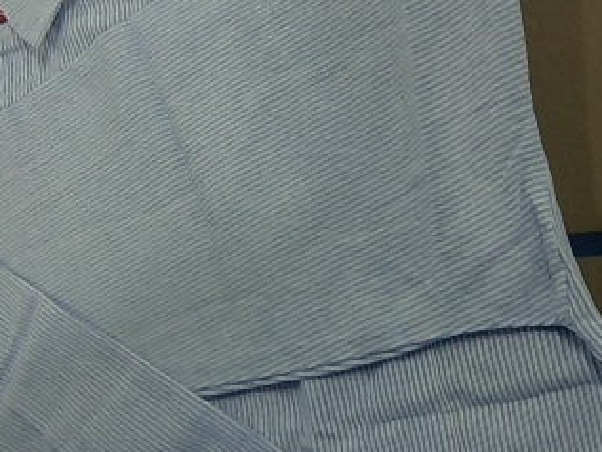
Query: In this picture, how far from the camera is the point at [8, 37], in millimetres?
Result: Approximately 465 mm.
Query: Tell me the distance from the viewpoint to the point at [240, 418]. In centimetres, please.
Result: Maybe 40 cm.
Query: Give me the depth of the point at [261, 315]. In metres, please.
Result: Somewhere near 0.40 m.
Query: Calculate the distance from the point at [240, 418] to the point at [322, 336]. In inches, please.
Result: That's roughly 2 in.
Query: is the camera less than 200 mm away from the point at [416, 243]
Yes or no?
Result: no
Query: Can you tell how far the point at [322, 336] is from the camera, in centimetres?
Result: I'd say 38 cm.
